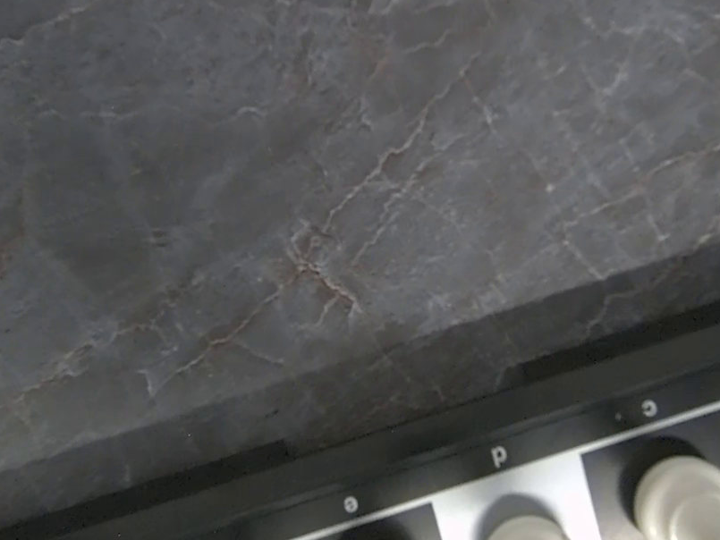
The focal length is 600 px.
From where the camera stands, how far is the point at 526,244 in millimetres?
132

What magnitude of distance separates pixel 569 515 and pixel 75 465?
0.354ft

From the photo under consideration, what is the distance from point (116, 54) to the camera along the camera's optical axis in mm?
127

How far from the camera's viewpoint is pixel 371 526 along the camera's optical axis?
4.77 inches

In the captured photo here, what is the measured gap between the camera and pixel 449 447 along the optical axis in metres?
0.118

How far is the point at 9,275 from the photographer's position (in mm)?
132

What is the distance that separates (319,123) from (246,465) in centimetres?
7.0

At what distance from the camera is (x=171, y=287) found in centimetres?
13.2

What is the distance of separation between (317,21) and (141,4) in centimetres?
3.6

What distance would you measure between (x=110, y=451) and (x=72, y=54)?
3.17 inches

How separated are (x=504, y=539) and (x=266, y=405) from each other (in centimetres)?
5.7

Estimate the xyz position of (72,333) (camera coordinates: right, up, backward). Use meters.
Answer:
(-0.063, -0.013, -0.133)

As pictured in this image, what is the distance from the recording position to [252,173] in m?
0.130

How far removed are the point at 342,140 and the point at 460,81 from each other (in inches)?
1.09

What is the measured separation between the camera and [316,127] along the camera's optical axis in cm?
12.9

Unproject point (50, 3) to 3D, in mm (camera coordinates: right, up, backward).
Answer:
(-63, 51, -126)

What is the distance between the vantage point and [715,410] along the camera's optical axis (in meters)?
0.119

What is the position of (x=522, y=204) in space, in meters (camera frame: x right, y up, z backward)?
(0.036, 0.013, -0.131)
